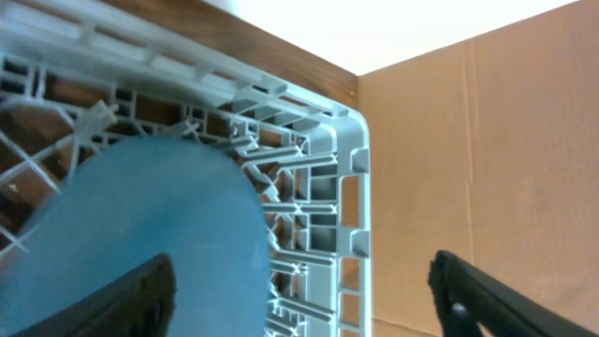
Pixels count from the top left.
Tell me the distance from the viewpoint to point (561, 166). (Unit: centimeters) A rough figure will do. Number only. 33
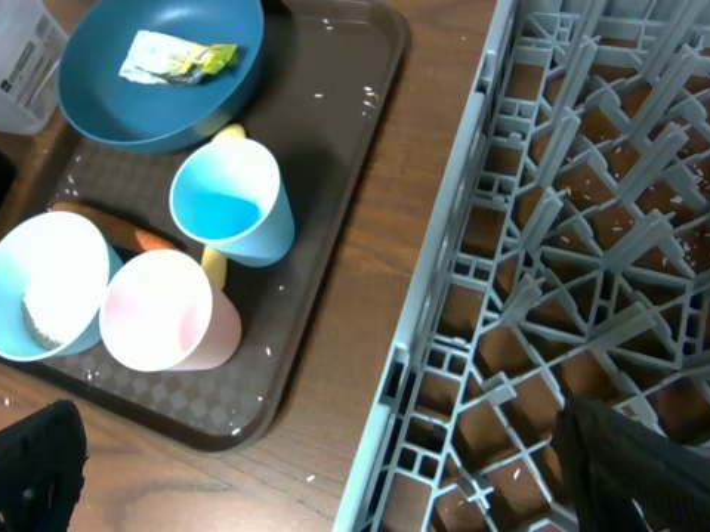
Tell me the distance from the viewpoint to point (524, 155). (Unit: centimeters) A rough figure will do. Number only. 36
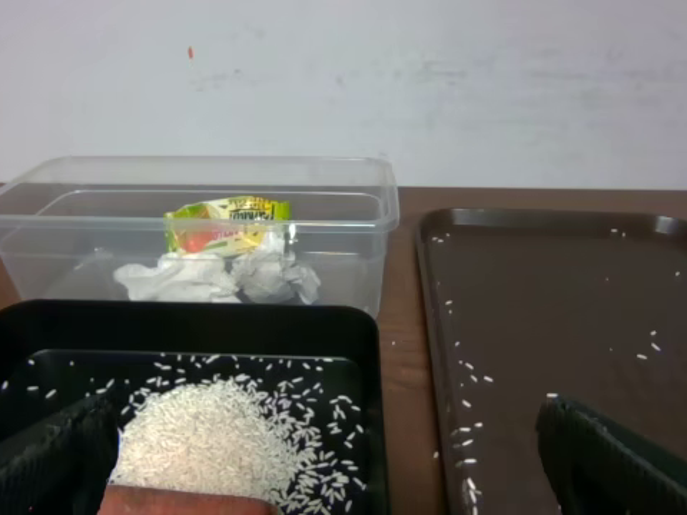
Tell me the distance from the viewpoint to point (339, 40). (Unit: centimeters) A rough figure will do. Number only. 53
